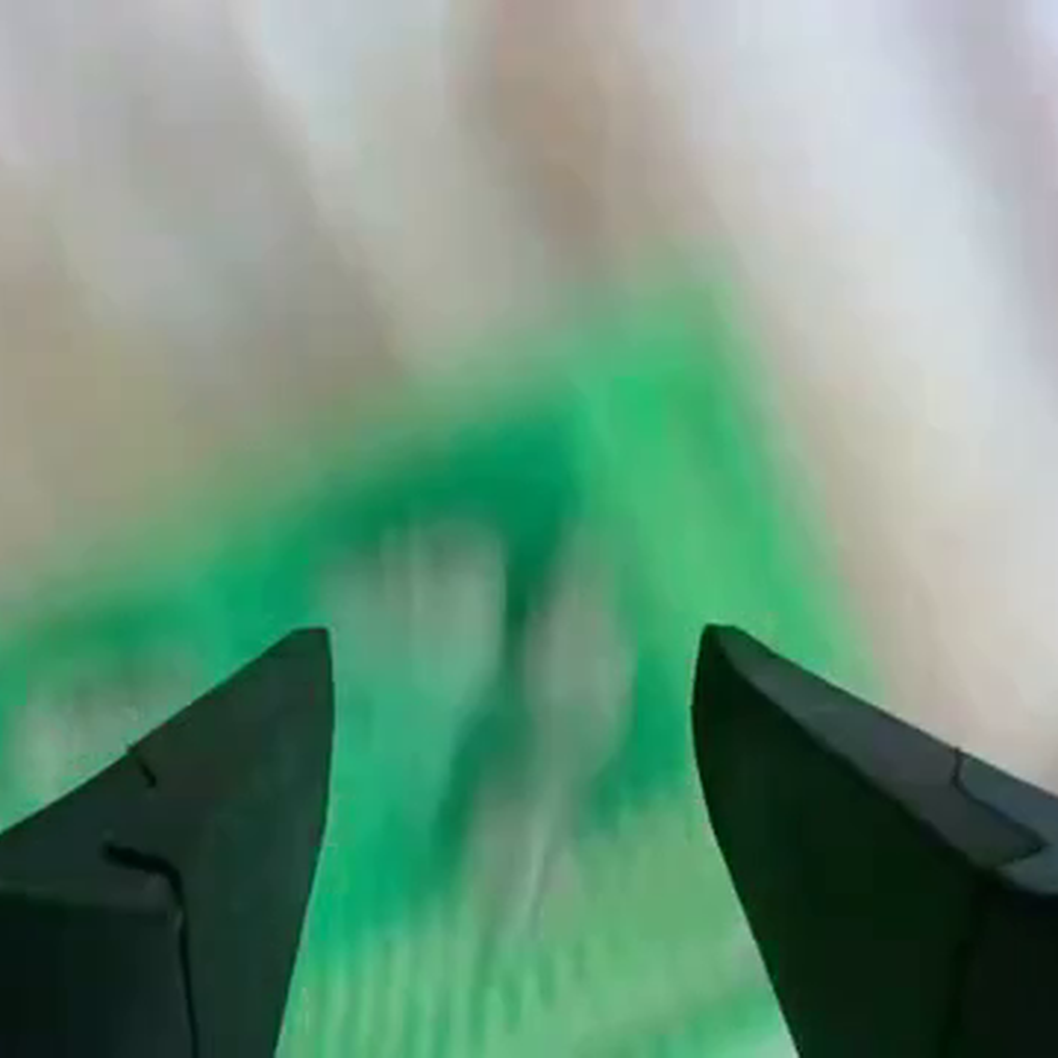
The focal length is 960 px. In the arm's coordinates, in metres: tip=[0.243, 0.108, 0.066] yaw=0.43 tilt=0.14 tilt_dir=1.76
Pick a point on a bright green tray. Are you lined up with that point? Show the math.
Bright green tray: at (609, 445)
Spot straight below the gripper: (485, 531)
Gap right in the picture ≈ 0.024 m
Gap up in the picture ≈ 0.016 m
Picture right, in the arm's axes = (cos(yaw), sin(yaw)) = (cos(0.43), sin(0.43)) = (0.909, 0.417)
Picture up, in the arm's axes = (-sin(yaw), cos(yaw)) = (-0.417, 0.909)
Move = gap right × picture right + gap up × picture up = 0.024 × (0.909, 0.417) + 0.016 × (-0.417, 0.909) = (0.015, 0.025) m
New position = tip + move = (0.243, 0.108) + (0.015, 0.025) = (0.258, 0.133) m
Distance to move = √(0.015² + 0.025²) = 0.029 m
Lined up (within 0.02 m)? 0.029 ≥ 0.02, so no
